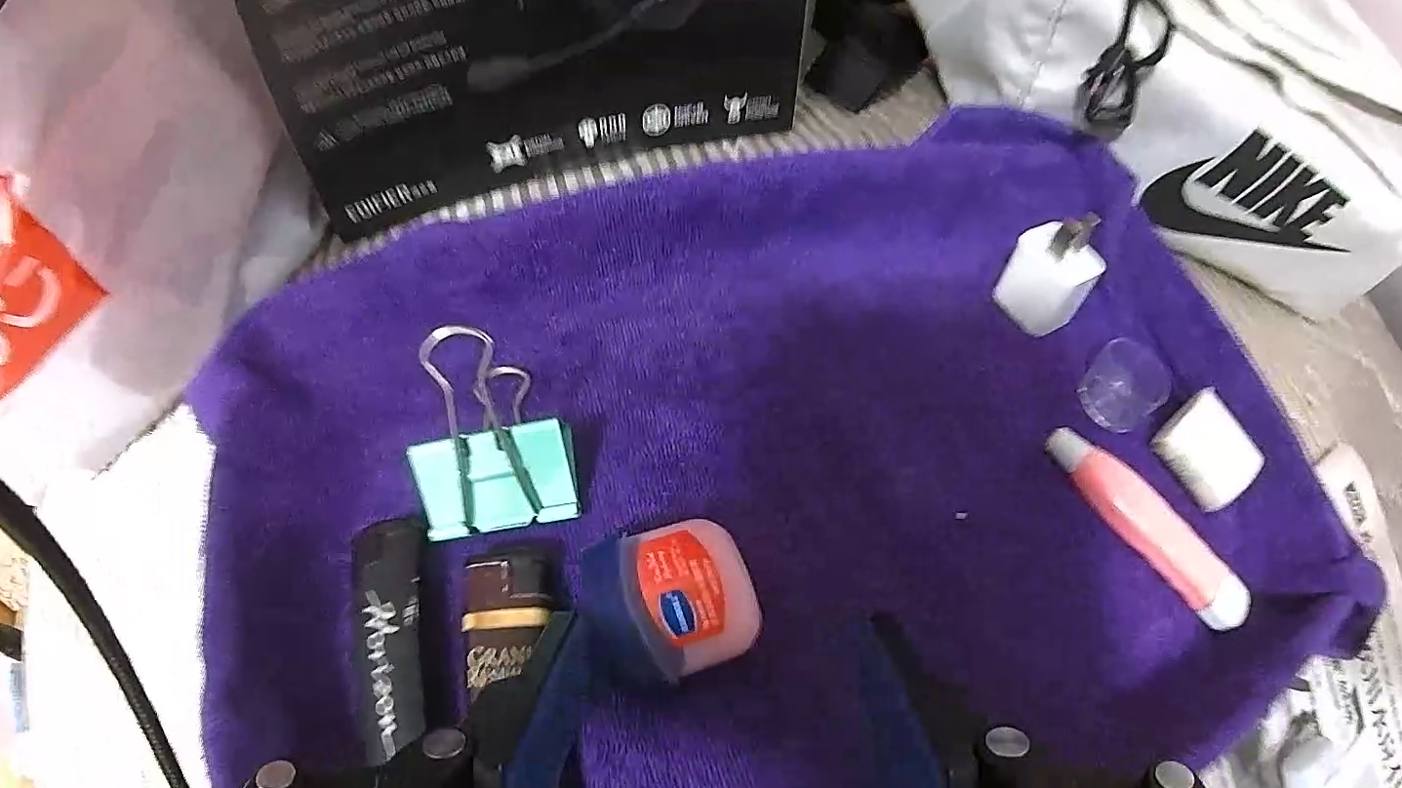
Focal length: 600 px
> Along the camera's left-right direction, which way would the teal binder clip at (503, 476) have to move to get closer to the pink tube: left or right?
Right
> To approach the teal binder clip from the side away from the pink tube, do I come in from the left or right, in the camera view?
Left
